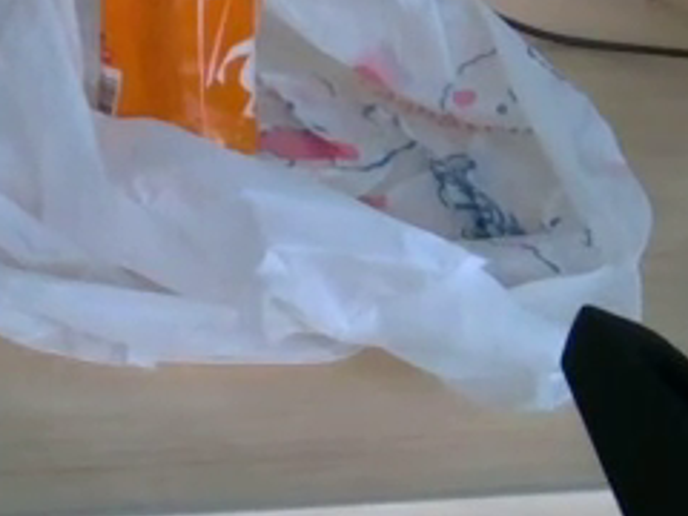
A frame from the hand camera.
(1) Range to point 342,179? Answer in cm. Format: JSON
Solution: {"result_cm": 42.7}
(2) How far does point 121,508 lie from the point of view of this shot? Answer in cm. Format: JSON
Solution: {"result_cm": 24.3}
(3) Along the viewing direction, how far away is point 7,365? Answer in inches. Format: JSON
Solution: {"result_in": 11.2}
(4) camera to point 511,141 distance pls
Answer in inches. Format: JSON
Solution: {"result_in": 17.5}
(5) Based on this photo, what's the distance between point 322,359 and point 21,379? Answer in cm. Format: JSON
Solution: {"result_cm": 9.7}
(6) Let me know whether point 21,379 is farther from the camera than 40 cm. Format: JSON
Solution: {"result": false}
